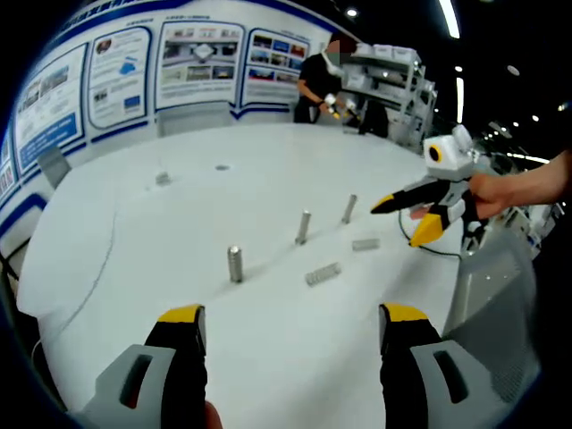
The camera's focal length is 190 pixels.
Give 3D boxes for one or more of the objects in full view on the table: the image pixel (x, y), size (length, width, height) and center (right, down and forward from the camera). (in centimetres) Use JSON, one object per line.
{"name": "metal bolt", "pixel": [233, 253], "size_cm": [1.4, 1.3, 5.7], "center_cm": [-5.8, 6.2, 20.9]}

